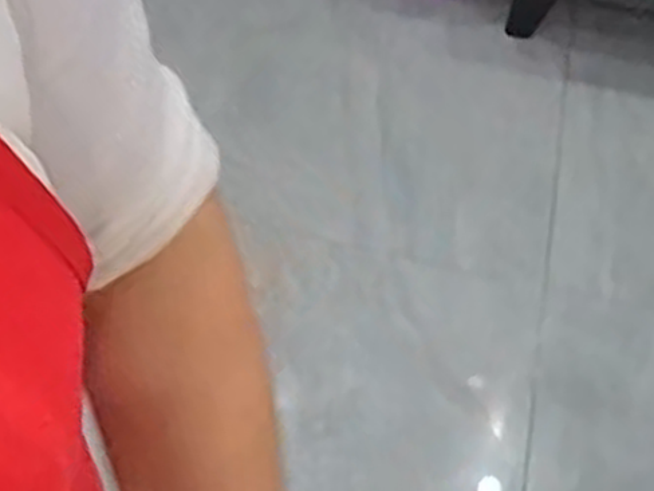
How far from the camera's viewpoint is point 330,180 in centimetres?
158.1

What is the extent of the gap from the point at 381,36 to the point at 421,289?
1.675ft

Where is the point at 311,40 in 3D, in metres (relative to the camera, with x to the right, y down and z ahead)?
(-0.026, -0.349, 1.724)

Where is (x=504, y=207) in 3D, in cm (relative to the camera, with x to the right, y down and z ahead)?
(26.5, -5.9, 153.1)

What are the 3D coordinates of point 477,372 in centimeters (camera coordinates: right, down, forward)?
(20.2, 16.9, 138.2)

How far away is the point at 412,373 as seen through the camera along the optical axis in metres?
1.402

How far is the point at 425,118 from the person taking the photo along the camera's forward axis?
5.369ft

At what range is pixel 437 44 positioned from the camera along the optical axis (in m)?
1.732

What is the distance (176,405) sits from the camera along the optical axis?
1.309ft

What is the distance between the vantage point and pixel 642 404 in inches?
54.65

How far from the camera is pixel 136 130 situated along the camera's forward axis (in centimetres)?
34.9

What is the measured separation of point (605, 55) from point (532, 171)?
309mm

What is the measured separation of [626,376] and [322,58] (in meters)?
0.709

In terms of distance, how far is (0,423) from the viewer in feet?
0.792

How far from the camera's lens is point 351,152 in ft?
5.294

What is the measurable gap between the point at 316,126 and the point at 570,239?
437mm
